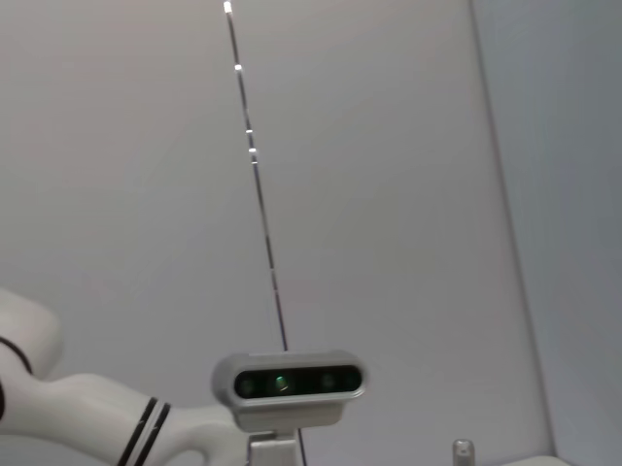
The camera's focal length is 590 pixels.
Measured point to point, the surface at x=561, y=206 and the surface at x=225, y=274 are 0.447 m apart.
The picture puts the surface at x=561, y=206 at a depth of 0.748 m.
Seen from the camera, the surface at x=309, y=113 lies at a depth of 0.844 m.
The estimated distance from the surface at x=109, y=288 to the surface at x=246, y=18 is 0.418 m.
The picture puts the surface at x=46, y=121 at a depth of 0.782 m.
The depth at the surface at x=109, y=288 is 0.782 m.
